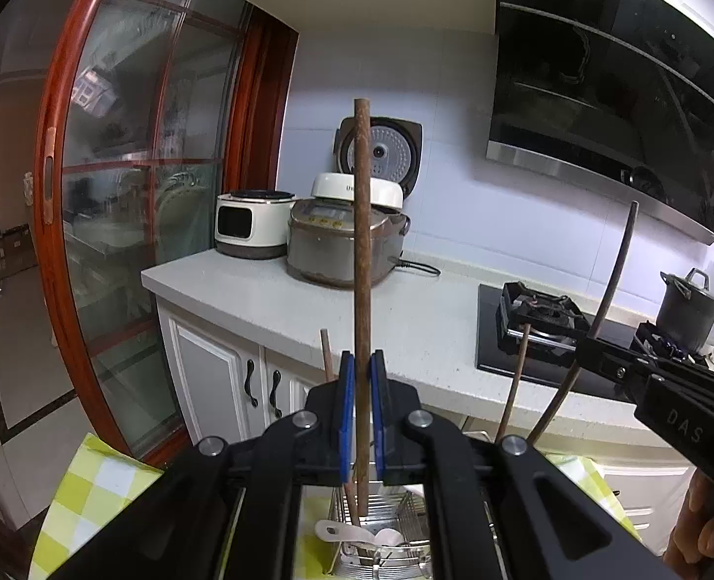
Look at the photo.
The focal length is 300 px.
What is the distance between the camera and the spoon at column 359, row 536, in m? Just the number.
0.153
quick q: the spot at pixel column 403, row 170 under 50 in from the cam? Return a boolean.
true
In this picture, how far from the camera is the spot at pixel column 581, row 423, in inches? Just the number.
12.9
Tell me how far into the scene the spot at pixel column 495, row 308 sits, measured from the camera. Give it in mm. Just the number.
680
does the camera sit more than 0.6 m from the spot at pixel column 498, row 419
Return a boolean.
false
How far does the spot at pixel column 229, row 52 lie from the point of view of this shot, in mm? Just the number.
761
